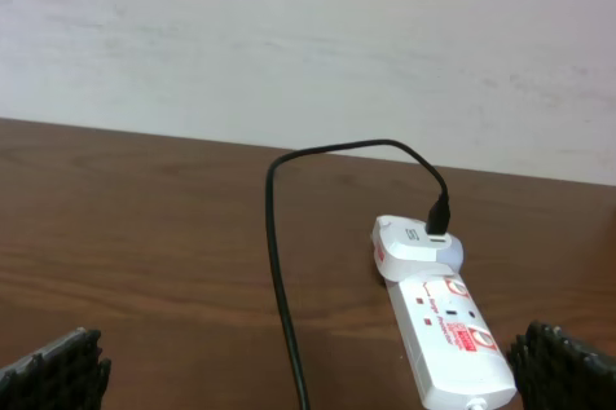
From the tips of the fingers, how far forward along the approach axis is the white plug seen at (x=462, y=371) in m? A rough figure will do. 0.13 m
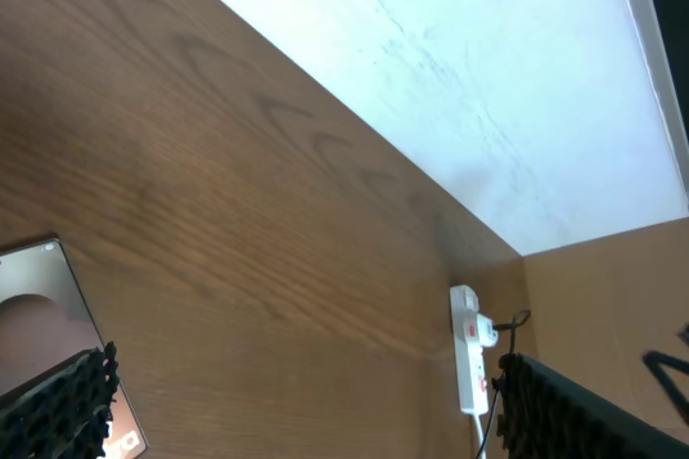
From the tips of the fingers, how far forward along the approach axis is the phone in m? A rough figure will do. 0.14 m
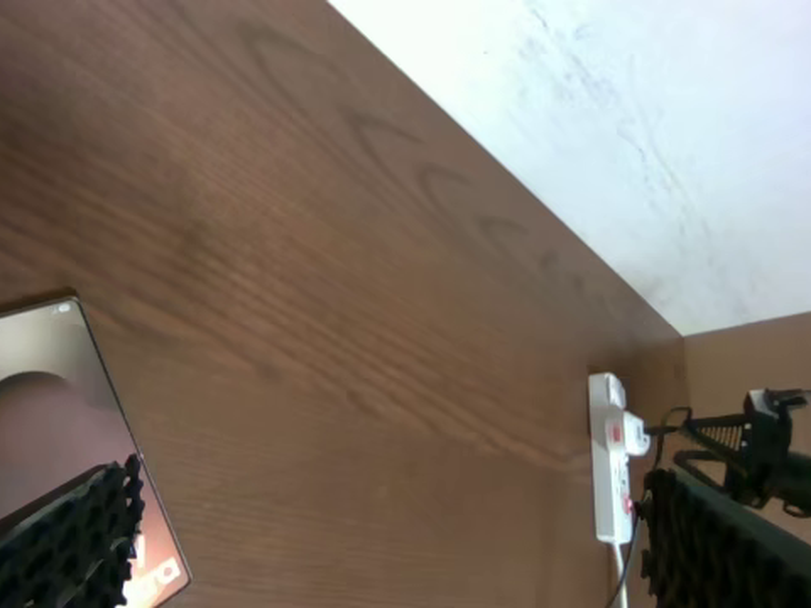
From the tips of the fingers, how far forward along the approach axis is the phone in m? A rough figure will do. 0.14 m
